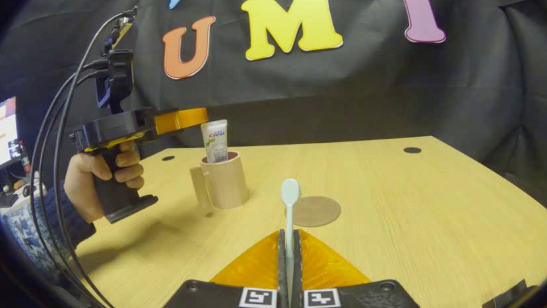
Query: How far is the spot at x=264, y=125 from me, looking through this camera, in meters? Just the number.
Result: 0.766
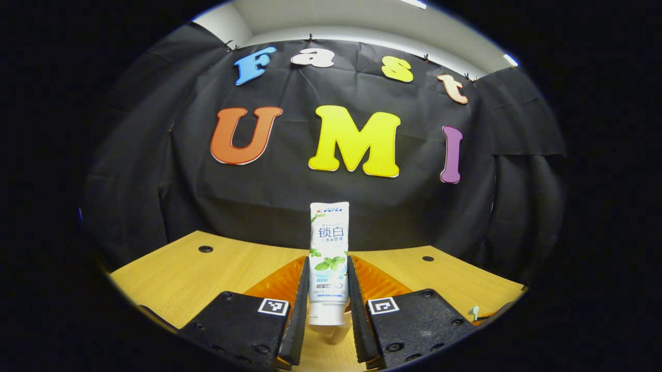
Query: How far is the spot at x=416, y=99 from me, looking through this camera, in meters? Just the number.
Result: 0.568
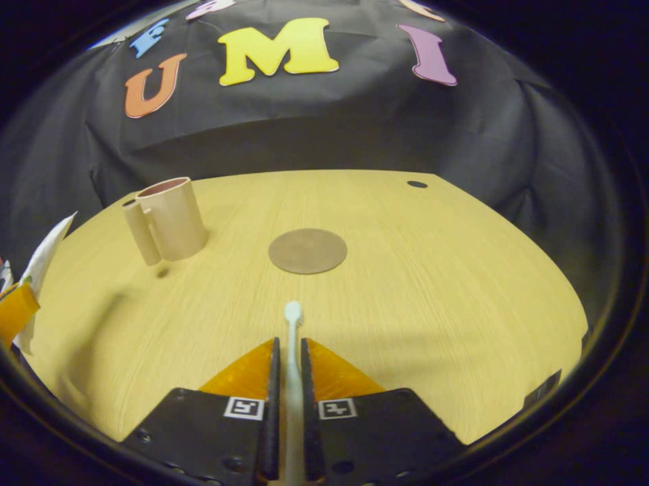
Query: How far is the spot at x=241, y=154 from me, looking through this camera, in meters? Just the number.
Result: 0.564
